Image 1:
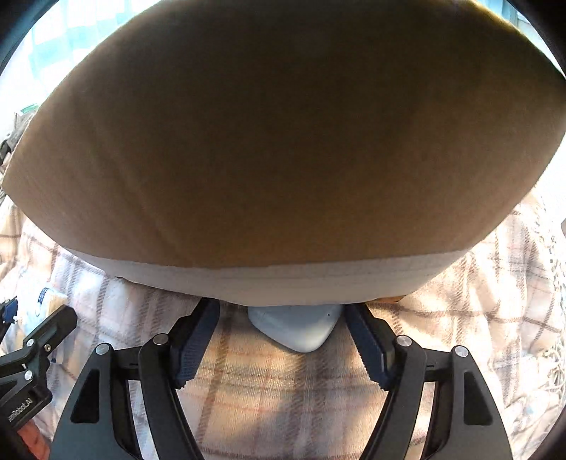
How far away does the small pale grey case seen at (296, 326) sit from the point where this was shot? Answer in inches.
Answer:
3.8 inches
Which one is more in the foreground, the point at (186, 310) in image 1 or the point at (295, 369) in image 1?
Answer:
the point at (295, 369) in image 1
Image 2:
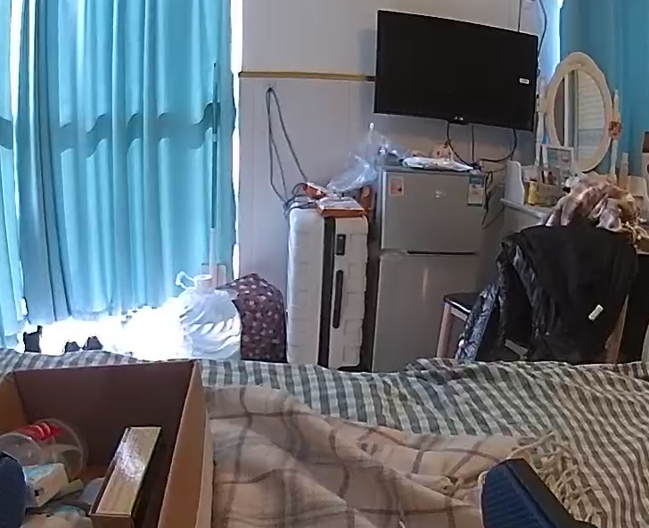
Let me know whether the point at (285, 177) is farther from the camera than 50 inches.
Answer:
yes
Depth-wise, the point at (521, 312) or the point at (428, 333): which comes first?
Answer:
the point at (521, 312)
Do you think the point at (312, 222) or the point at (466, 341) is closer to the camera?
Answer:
the point at (466, 341)
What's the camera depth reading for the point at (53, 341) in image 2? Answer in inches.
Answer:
81.7 inches
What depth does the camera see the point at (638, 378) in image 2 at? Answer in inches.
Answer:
28.0 inches
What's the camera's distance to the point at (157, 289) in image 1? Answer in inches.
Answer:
4.6 inches
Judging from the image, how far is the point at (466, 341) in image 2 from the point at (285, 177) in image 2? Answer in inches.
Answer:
46.9 inches
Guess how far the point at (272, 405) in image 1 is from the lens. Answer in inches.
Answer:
3.2 inches
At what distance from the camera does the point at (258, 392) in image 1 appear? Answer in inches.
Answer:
3.4 inches
